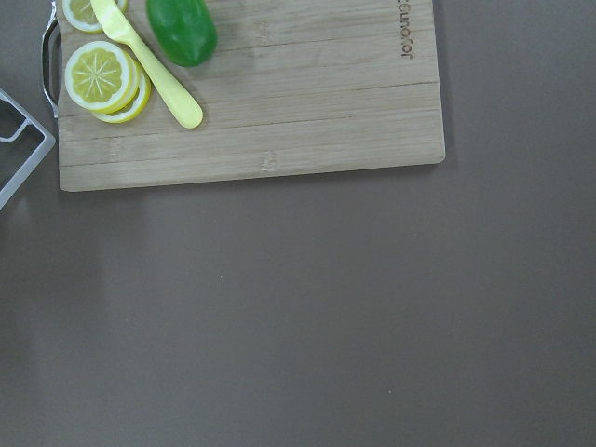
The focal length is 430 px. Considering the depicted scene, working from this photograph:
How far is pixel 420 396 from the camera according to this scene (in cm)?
35.4

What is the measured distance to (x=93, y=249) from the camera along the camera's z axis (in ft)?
1.26

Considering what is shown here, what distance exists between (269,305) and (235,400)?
85 millimetres

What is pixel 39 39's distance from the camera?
1.315 ft

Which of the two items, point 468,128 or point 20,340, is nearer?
point 468,128

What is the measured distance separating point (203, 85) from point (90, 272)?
0.19m

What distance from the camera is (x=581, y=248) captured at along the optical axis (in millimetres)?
349

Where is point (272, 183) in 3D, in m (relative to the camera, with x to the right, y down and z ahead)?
(-0.023, -0.036, 0.374)

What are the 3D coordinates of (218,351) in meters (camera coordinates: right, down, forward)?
(-0.068, 0.107, 0.370)

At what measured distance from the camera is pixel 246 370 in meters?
0.37

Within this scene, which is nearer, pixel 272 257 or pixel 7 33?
pixel 272 257

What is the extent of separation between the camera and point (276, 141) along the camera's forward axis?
0.36 meters

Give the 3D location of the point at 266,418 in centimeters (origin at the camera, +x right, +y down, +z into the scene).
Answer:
(-2.7, 16.2, 36.3)

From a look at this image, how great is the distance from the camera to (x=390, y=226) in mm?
363

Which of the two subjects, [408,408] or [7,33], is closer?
[408,408]

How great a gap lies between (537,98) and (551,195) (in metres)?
0.08

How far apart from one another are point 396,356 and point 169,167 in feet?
0.81

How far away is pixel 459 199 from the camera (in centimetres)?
35.9

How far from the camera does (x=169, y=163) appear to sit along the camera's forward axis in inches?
14.45

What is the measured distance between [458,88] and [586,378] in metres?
0.26

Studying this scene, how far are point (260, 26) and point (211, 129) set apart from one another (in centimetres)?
9.7
